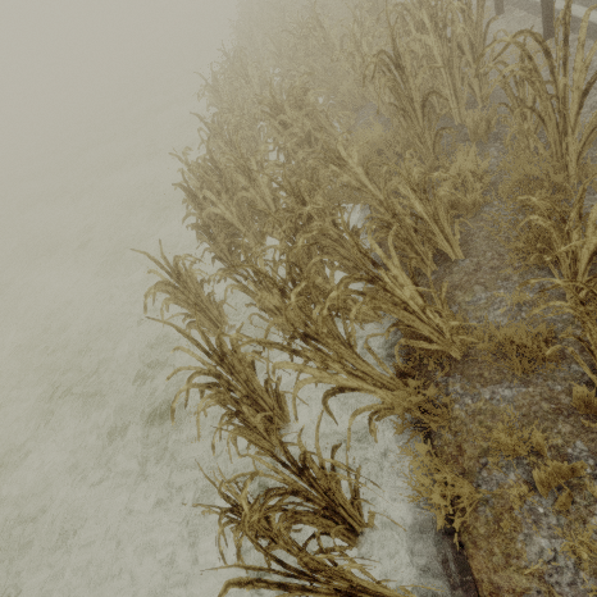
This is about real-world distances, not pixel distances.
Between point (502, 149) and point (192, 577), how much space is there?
5864 mm

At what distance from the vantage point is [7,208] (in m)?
21.5

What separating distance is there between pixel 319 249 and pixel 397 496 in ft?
8.56

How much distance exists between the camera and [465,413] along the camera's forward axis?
343 cm

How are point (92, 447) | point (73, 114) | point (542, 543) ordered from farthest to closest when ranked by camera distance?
point (73, 114)
point (92, 447)
point (542, 543)

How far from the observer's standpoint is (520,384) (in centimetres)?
334

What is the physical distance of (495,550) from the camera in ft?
9.29

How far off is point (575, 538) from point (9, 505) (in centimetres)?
657

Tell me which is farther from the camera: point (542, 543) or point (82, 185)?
point (82, 185)

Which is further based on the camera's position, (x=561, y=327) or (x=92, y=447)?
(x=92, y=447)

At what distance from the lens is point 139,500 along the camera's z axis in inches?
185

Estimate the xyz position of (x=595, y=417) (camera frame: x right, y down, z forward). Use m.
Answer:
(1.96, 0.78, 3.01)

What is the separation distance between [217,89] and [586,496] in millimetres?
11822

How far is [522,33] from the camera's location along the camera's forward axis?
3.48 m

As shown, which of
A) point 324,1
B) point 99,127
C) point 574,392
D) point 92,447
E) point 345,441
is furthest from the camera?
point 99,127

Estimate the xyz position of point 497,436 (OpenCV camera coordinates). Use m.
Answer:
(1.24, 0.86, 2.79)

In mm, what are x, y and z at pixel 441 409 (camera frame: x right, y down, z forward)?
(1159, 905, 3589)

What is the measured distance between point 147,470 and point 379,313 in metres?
3.33

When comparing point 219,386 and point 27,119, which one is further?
point 27,119

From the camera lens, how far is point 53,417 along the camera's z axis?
649 centimetres

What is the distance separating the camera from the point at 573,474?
2817 millimetres

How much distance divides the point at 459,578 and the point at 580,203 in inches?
101
